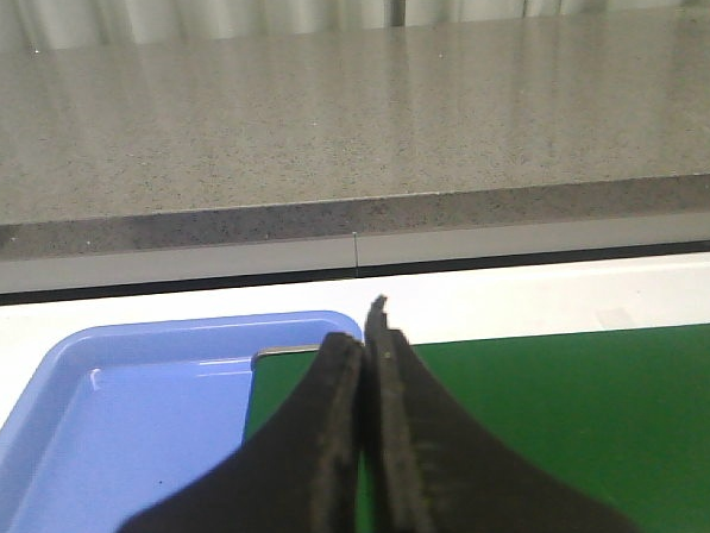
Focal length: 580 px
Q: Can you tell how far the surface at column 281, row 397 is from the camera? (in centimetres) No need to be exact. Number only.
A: 39
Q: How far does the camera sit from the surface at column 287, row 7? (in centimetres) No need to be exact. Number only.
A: 103
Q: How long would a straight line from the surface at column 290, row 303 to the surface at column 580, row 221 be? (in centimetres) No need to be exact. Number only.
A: 30
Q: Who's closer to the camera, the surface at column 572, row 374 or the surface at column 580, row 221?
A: surface at column 572, row 374
